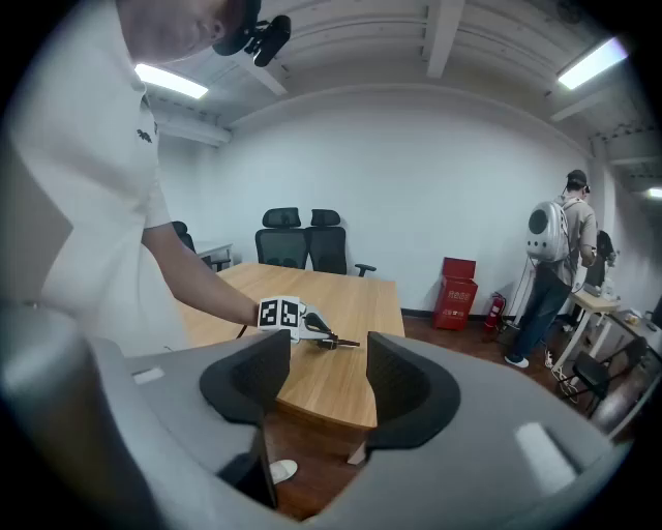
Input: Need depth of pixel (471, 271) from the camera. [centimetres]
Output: 115.8 centimetres.
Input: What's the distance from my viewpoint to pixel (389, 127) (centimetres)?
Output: 105.8 centimetres.
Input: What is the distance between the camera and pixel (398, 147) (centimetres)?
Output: 109.5 centimetres.
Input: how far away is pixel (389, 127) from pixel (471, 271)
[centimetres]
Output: 145.9 centimetres.
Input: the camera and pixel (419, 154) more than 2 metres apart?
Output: No.
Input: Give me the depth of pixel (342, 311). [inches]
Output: 22.6 inches.
